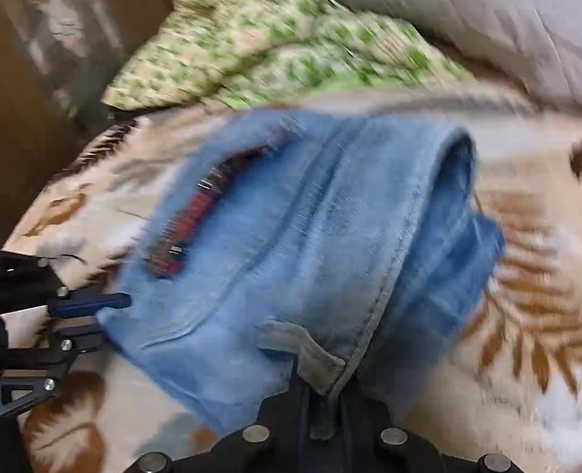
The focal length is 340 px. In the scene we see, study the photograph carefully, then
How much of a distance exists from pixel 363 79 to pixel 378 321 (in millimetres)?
378

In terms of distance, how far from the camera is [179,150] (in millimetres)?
420

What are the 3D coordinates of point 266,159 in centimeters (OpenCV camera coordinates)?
(-1.3, -4.0, 17.2)

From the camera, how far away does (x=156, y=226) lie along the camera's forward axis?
19.0cm

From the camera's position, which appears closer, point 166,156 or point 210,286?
point 210,286

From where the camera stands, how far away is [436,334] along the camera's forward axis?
12.5 cm

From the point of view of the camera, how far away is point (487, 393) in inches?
4.77

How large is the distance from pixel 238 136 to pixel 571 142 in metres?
0.280

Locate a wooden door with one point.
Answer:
(3,33)

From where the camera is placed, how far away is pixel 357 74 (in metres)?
0.399

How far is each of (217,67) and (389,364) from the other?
471 mm

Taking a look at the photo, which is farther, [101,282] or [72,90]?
[72,90]

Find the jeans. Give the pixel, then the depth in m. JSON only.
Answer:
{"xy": [304, 246], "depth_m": 0.131}

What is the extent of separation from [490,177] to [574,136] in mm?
122

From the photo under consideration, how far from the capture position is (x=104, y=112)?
3.109 ft

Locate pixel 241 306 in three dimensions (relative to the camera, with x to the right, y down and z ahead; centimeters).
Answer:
(-2.0, 2.7, 13.1)

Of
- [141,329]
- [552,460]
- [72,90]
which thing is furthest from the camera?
[72,90]

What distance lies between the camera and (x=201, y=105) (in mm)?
485

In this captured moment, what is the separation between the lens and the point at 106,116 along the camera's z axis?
0.958m
